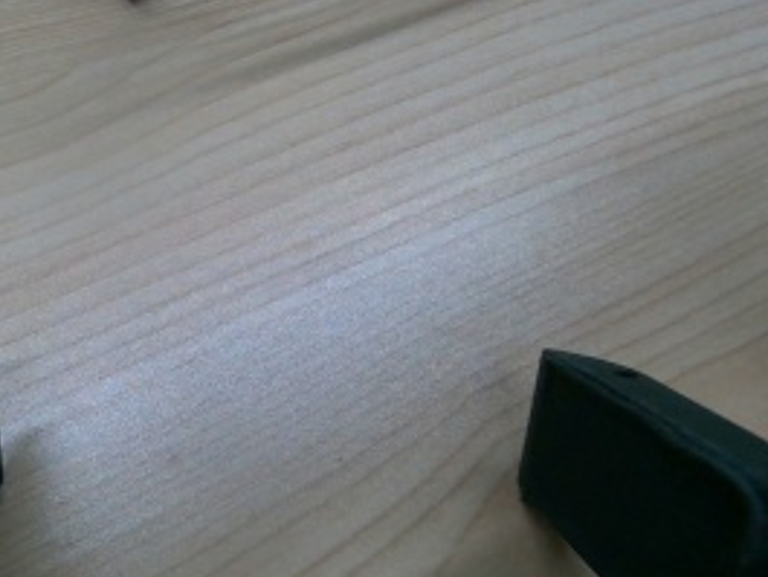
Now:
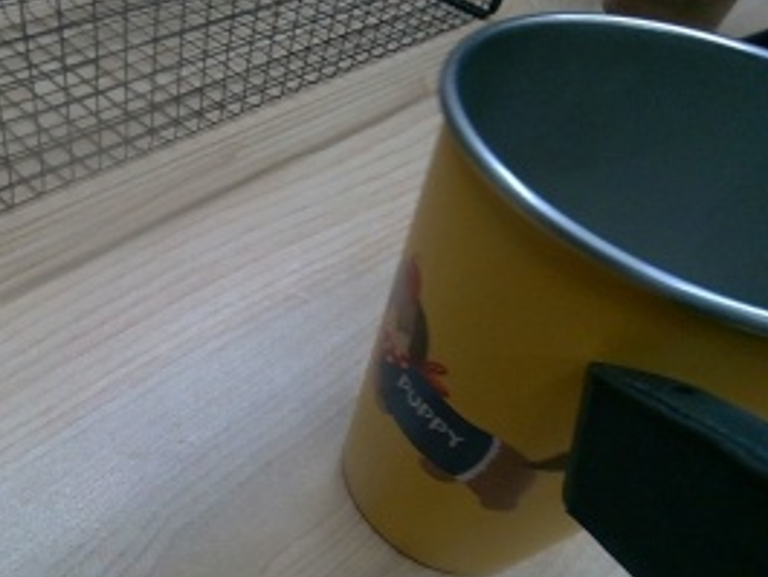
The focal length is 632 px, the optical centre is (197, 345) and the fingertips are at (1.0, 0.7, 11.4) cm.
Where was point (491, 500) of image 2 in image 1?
out of view
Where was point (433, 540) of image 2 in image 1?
out of view
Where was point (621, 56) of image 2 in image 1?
out of view
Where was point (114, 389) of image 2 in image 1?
[408, 228]
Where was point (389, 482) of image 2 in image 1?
out of view
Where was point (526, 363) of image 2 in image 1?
out of view
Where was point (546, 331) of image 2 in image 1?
out of view
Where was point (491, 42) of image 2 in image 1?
out of view
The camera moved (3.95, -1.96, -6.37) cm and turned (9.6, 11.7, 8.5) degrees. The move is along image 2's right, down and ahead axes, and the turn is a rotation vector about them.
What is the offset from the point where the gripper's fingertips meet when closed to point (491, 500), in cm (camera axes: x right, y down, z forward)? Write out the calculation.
In image 1: out of view, so can't triangulate
Estimated depth ≈ 12.9 cm
Right of the camera = (x - centre x) · depth / focal length = (491 - 197) · 12.9 / 632 = 6.0 cm
Down from the camera = (y - centre y) · depth / focal length = (500 - 345) · 12.9 / 632 = 3.2 cm
Offset = (right, down, depth) - fingertips = (6.0, 3.2, 12.9) - (1.0, 0.7, 11.4) = (5.0, 2.5, 1.5) cm
If I closed now, would that point be between the fingertips? no
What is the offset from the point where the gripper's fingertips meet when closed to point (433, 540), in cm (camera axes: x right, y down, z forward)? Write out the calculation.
In image 1: out of view, so can't triangulate
Estimated depth ≈ 15.5 cm
Right of the camera = (x - centre x) · depth / focal length = (433 - 197) · 15.5 / 632 = 5.8 cm
Down from the camera = (y - centre y) · depth / focal length = (540 - 345) · 15.5 / 632 = 4.8 cm
Offset = (right, down, depth) - fingertips = (5.8, 4.8, 15.5) - (1.0, 0.7, 11.4) = (4.8, 4.1, 4.1) cm
If I closed now, would that point be between the fingertips? no
